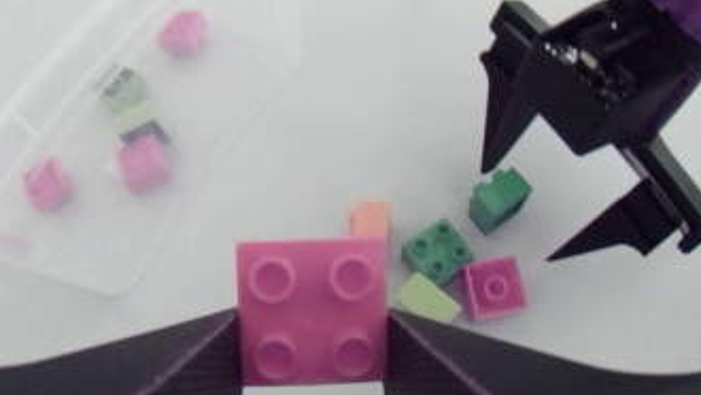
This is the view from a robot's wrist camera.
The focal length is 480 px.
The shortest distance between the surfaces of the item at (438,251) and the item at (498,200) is 16 mm.
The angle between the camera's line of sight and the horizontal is 64 deg.
